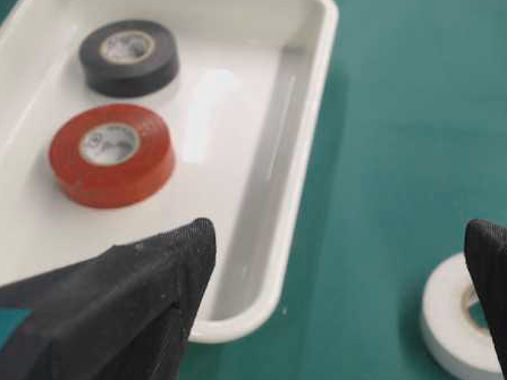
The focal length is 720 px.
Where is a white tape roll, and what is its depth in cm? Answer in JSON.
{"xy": [462, 346], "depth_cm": 36.2}
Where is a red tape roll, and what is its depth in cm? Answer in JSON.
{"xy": [111, 153], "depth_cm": 44.2}
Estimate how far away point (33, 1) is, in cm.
48.7
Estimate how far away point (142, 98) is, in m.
0.495
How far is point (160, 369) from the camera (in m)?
0.136
